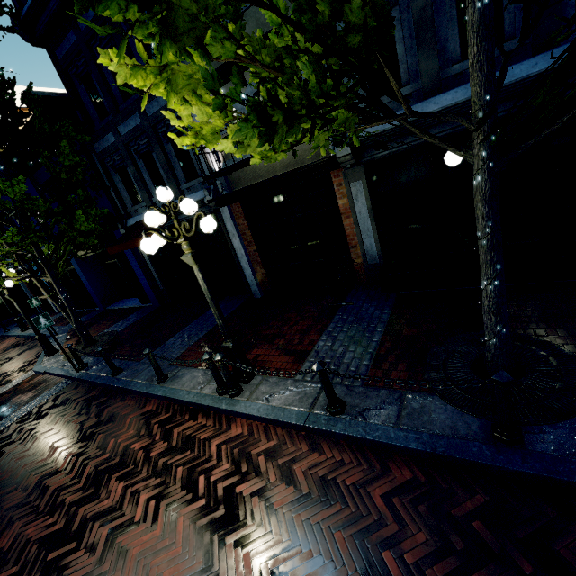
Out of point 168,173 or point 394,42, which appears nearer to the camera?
point 394,42

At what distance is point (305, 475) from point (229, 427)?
1665 millimetres

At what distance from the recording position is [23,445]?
6.20 m

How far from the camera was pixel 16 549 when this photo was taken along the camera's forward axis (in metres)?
3.92

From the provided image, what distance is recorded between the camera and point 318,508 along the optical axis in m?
3.20

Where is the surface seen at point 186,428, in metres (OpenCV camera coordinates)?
(-1.78, 2.47, 5.05)

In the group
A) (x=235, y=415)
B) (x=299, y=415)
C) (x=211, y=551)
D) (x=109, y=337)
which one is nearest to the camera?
(x=211, y=551)

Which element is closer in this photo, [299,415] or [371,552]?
[371,552]

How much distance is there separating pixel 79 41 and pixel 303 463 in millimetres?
13229

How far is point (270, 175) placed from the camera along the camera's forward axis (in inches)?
316

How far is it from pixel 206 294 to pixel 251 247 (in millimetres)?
4309

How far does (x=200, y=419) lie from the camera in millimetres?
5148

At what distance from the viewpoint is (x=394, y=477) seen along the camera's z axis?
3236 millimetres

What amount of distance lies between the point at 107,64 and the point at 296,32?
1.66 m

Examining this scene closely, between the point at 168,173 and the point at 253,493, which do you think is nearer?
the point at 253,493

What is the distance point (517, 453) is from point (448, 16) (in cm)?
663

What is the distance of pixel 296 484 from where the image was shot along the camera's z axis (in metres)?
3.52

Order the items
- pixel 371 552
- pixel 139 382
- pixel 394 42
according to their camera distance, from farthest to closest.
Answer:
pixel 139 382
pixel 394 42
pixel 371 552

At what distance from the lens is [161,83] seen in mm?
2295

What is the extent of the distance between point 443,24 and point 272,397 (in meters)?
7.09

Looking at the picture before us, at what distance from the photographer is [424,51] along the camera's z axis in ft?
16.9

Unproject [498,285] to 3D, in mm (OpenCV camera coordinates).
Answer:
(2484, -27, 3404)

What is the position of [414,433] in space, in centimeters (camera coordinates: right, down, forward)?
(153, 175, 347)
